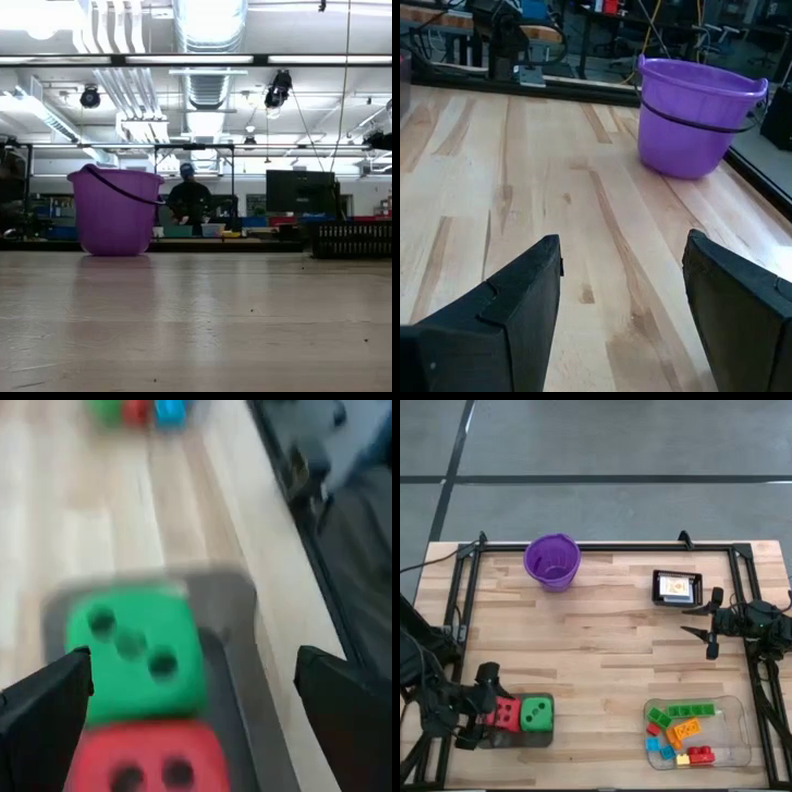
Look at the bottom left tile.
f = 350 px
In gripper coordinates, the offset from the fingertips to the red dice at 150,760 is 1.7 centimetres to the left, 8.2 centimetres down and 4.3 centimetres forward.
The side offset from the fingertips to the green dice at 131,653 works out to 2.9 centimetres to the left.
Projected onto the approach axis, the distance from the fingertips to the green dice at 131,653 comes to 8.0 centimetres.
